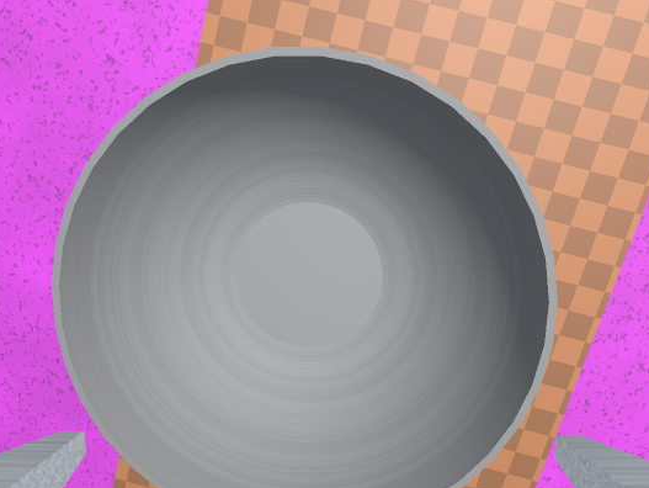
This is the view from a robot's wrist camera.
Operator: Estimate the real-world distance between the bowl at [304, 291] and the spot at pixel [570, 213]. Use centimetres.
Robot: around 13.9 centimetres
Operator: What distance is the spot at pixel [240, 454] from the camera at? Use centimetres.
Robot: around 21.0 centimetres
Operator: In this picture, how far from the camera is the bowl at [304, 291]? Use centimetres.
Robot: around 23.7 centimetres
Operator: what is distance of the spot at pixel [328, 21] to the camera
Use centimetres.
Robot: around 22.2 centimetres
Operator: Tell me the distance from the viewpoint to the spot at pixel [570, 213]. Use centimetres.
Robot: around 23.0 centimetres
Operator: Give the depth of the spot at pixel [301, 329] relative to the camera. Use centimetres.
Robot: around 24.0 centimetres
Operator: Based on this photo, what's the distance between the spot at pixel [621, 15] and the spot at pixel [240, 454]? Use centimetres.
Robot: around 27.1 centimetres
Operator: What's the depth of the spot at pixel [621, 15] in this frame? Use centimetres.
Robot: around 21.7 centimetres
